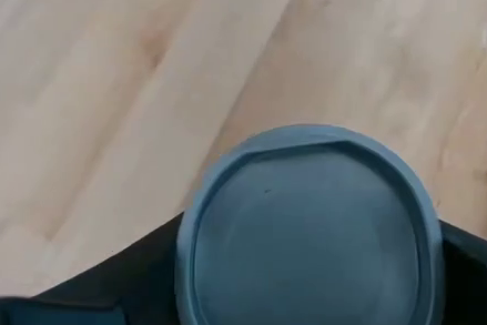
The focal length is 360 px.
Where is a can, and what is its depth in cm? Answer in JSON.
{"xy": [307, 259], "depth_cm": 8.6}
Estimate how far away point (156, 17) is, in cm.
19.0
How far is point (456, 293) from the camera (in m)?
0.080
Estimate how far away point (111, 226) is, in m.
0.167
